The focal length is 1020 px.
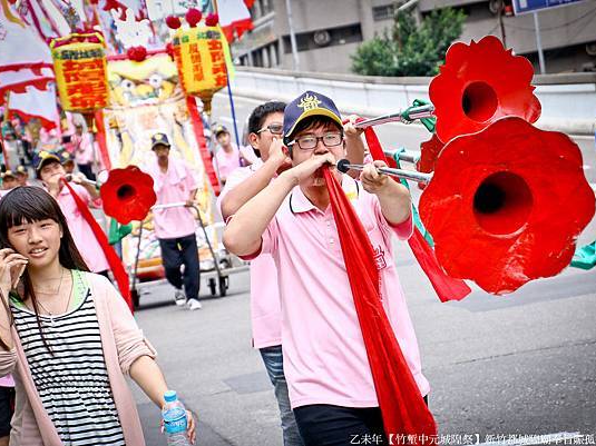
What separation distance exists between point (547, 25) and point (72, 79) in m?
31.5

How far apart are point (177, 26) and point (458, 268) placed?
383 inches

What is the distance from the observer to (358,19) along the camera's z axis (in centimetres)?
5257

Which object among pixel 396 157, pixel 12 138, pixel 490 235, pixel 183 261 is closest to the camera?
pixel 490 235

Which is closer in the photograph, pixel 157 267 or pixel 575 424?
pixel 575 424

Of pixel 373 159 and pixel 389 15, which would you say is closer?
pixel 373 159

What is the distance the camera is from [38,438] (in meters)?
3.85

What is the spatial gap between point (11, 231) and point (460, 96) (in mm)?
1859

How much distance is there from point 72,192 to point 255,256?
17.4 feet

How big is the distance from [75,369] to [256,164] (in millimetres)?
1810

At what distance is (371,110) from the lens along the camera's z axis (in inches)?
1349

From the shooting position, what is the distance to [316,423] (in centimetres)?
364

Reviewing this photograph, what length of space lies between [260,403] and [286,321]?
3.52 m

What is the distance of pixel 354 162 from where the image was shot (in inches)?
188

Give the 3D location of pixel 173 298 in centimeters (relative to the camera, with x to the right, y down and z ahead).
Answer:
(-169, 103, 1387)

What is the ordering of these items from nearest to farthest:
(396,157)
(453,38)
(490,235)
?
(490,235) → (396,157) → (453,38)

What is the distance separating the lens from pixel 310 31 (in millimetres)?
52841

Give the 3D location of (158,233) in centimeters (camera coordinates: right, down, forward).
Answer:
(-167, 12, 1224)

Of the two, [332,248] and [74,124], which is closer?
[332,248]

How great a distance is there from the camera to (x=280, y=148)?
419 cm

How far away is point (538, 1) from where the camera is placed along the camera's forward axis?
21293 mm

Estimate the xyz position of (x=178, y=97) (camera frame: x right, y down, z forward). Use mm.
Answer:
(-1838, -1941, 15771)

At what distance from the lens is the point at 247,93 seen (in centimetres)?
4730
